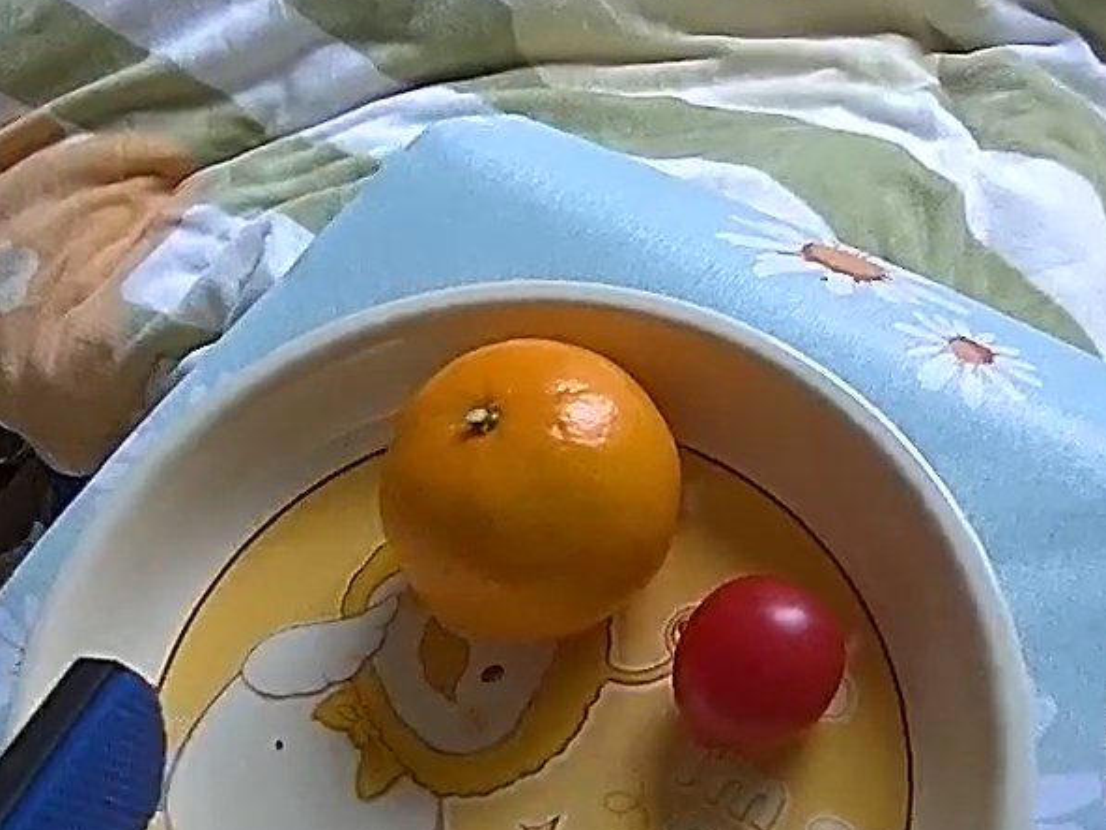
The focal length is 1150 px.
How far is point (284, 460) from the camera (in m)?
0.253
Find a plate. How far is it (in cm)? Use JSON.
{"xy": [989, 638], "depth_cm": 18.8}
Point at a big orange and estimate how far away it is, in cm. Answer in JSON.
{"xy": [529, 485], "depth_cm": 20.0}
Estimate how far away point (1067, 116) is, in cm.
51.1
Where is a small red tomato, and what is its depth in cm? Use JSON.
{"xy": [759, 658], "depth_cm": 19.8}
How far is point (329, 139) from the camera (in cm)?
60.9
